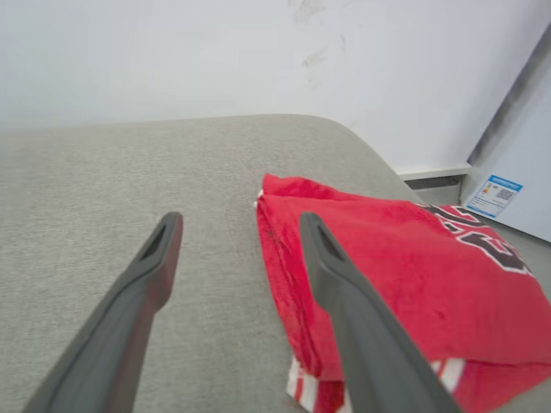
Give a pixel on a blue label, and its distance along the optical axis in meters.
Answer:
[494, 195], 0.779 meters

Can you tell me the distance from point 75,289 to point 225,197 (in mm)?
135

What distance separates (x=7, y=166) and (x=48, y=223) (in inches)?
4.48

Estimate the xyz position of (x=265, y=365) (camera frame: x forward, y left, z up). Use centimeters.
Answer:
(16.9, 0.6, -9.1)

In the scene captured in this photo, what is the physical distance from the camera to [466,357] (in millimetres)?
175

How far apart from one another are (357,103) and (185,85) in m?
0.366

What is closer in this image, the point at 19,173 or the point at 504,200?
the point at 19,173

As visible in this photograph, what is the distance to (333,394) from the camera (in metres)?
0.155

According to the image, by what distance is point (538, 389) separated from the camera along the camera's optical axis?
0.634 ft

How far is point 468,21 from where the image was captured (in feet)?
2.013

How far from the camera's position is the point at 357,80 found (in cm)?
62.6

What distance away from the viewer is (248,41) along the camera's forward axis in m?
0.508

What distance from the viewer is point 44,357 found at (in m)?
0.146

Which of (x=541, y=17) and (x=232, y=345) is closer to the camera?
(x=232, y=345)

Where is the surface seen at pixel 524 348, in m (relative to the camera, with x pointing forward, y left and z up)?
(0.191, -0.150, -0.086)

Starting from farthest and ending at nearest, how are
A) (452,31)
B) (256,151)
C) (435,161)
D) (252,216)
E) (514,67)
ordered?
(435,161), (514,67), (452,31), (256,151), (252,216)

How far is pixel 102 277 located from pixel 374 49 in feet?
2.034

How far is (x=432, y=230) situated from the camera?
23.3 cm
